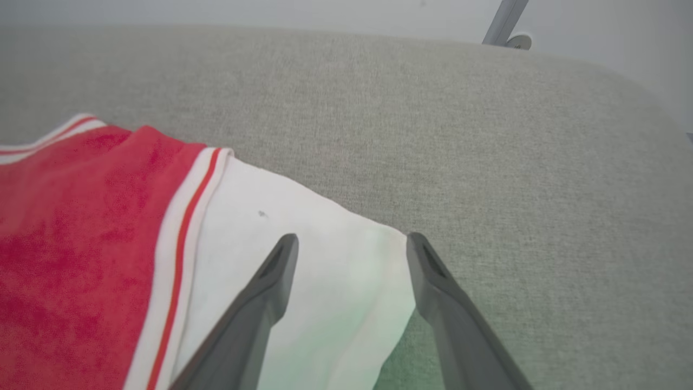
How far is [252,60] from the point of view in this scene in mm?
205

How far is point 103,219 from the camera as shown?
0.423 feet

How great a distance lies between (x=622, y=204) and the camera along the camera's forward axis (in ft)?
0.54

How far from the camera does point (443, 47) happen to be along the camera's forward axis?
0.763 ft

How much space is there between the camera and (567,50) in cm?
43.5

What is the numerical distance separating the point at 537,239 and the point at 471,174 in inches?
1.97

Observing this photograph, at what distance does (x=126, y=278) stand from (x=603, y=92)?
36.4cm

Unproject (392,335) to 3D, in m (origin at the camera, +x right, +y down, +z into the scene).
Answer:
(0.021, 0.064, 0.119)

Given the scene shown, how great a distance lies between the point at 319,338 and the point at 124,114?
183 mm

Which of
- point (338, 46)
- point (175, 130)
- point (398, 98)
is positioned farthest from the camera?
point (338, 46)

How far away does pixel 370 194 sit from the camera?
15.0 cm

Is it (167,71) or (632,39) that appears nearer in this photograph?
(167,71)

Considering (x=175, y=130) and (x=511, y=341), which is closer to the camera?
(x=511, y=341)

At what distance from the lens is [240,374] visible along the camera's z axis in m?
0.06

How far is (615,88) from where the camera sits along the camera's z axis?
229 millimetres

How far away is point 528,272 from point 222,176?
17.1cm

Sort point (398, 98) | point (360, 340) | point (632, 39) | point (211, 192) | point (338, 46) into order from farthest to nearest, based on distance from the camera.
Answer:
point (632, 39) > point (338, 46) > point (398, 98) > point (211, 192) > point (360, 340)

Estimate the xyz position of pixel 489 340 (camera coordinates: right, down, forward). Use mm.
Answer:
(33, 34, 61)

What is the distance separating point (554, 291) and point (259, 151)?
0.18 metres

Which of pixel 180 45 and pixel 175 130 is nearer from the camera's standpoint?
pixel 175 130

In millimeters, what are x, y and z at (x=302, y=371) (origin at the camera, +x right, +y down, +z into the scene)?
(-18, 75, 111)

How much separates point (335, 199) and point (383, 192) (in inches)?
1.07

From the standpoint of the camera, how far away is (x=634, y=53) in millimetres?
425
